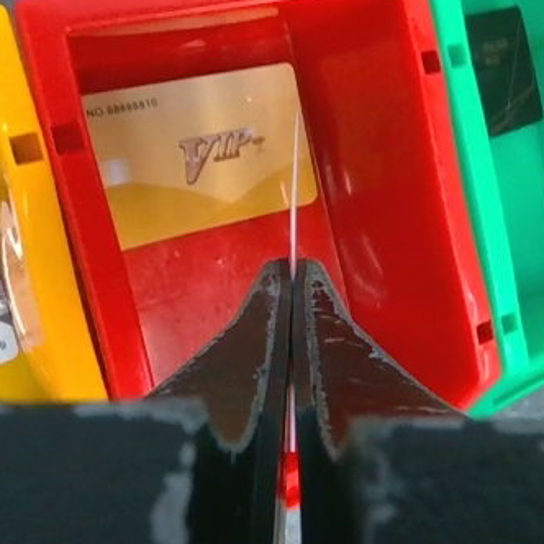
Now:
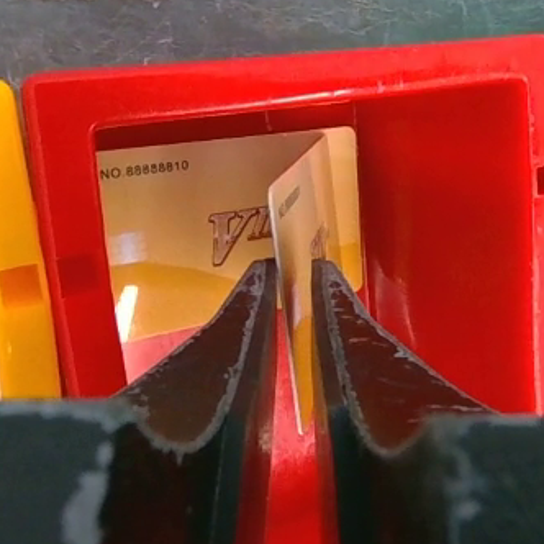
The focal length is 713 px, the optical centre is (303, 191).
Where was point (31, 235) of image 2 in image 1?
[30, 109]
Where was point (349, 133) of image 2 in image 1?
[287, 67]
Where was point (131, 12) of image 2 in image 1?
out of view
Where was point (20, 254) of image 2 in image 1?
[24, 124]
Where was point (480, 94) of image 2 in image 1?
[374, 6]
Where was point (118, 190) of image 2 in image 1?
[103, 125]
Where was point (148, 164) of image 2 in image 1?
[124, 103]
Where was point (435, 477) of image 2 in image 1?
on the gripper
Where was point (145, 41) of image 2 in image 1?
hidden
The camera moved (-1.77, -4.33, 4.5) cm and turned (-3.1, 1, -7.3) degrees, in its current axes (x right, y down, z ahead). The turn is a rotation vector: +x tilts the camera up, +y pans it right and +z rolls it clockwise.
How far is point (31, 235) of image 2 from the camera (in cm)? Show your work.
In image 1: (30, 109)
Lens distortion: small
Without the rotation = (30, 109) rotated by (3.1, -1, 7.3) degrees = (28, 34)
Disparity in y = 34 - 235 = -201 px
Pixels from centre = 34 - 191 = -157 px
Depth = (focal length * move down - pixels from centre * move ahead) / disparity = (713 * (-4.33) - (-157) * 4.5) / (-201) = (-3087.29 - (-706.5)) / (-201) = -2380.79 / (-201) = 11.8 cm
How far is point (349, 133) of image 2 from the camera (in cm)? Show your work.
In image 1: (287, 67)
Lens distortion: small
Without the rotation = (287, 67) rotated by (3.1, -1, 7.3) degrees = (293, 25)
Disparity in y = 25 - 133 = -108 px
Pixels from centre = 25 - 191 = -166 px
Depth = (focal length * move down - pixels from centre * move ahead) / disparity = (713 * (-4.33) - (-166) * 4.5) / (-108) = (-3087.29 - (-747)) / (-108) = -2340.29 / (-108) = 21.7 cm
